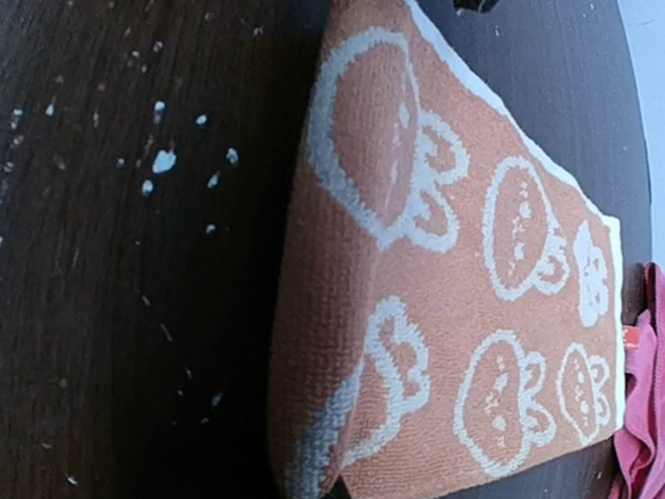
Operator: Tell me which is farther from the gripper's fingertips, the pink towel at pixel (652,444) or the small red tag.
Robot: The pink towel.
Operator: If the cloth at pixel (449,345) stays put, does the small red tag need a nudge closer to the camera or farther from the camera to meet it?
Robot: Closer.
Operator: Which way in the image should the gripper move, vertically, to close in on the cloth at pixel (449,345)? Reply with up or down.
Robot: Up.
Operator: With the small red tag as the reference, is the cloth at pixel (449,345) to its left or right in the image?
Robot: Left.
